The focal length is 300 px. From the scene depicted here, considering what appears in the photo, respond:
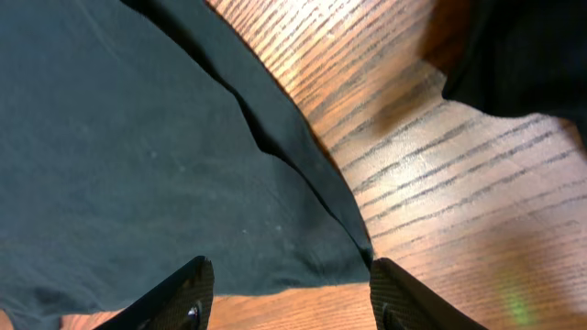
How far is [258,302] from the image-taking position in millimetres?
214

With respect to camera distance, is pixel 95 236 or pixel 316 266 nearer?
pixel 316 266

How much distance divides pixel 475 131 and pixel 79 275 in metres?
0.335

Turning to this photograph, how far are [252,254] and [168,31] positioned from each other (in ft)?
0.421

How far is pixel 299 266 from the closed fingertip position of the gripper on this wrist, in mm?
84

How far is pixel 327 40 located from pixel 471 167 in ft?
0.236

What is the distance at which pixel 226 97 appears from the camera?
12.4 cm

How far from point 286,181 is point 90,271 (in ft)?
0.765

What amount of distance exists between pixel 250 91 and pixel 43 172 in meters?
0.172

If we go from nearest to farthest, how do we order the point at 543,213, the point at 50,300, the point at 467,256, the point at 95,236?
the point at 543,213
the point at 467,256
the point at 95,236
the point at 50,300

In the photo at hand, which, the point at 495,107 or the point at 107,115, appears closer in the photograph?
the point at 495,107

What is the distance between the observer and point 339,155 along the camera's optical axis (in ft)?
0.414

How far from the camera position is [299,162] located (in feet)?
0.435

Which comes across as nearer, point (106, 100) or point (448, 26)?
point (448, 26)

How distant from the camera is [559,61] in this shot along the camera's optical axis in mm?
69

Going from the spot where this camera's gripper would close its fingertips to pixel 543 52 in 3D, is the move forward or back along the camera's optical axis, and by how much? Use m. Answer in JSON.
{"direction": "back", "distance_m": 0.025}

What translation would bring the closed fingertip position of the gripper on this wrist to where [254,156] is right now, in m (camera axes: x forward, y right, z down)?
(0.043, -0.017, -0.038)

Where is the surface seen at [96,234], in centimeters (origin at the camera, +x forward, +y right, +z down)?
(22.3, -14.7, 5.3)

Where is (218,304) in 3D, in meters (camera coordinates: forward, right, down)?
(0.233, -0.057, 0.111)

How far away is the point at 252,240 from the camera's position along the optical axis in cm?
17.4

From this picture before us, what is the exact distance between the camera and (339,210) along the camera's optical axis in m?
0.141

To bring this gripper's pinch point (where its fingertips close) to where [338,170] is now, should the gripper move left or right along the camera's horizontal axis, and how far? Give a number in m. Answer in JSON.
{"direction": "right", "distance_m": 0.021}

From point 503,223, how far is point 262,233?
0.114m

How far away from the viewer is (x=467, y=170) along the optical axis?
0.113 metres

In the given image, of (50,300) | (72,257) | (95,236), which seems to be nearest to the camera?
(95,236)

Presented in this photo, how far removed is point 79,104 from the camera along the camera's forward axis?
15.2cm

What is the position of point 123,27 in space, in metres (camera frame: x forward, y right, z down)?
(0.120, -0.068, -0.055)
